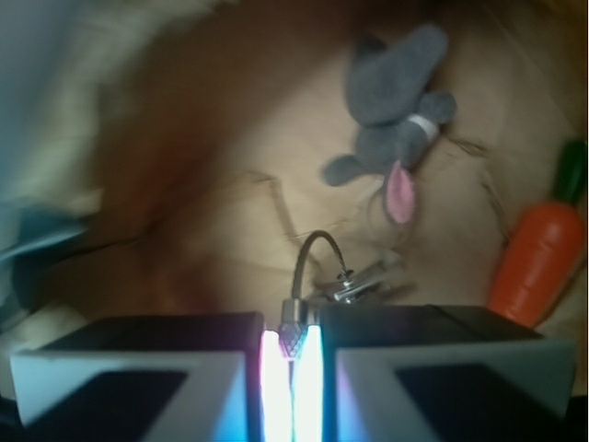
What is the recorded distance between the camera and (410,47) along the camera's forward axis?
10.6 cm

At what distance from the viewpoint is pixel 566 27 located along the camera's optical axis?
11.0cm

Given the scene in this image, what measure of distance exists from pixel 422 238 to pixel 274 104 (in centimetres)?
10.8

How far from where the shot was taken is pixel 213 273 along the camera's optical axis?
0.187m

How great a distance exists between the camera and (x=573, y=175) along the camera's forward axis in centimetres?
12.5

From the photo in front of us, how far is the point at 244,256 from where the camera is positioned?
182 millimetres

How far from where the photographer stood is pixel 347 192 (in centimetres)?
16.6

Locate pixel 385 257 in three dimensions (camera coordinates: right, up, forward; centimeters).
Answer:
(5.7, -1.7, 16.5)

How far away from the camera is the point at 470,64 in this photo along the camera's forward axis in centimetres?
14.3

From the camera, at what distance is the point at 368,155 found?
0.140 meters

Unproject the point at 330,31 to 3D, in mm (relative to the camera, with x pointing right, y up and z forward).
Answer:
(26, 98, 149)

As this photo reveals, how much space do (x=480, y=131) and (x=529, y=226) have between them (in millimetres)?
53

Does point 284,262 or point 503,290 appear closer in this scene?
point 503,290

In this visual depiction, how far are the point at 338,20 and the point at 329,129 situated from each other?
0.053 m

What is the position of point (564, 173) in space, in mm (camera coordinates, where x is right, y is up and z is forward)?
(133, 24, 129)

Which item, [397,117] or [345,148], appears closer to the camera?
[397,117]

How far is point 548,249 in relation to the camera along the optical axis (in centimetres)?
12.7

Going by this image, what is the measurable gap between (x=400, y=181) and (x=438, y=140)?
42 millimetres

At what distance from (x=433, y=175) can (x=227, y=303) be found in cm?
13.8

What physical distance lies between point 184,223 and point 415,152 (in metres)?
0.134
